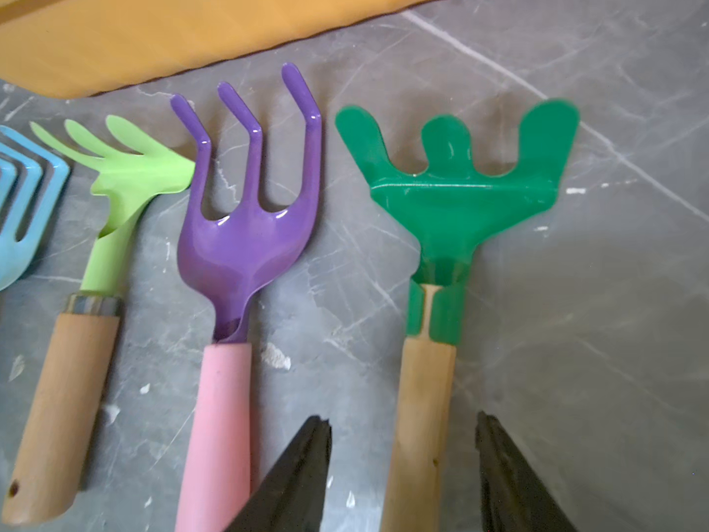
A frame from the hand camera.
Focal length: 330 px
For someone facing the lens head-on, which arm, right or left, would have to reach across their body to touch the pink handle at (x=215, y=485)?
Left
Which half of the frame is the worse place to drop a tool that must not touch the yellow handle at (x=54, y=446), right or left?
Left
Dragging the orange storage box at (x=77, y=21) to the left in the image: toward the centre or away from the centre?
Away from the centre
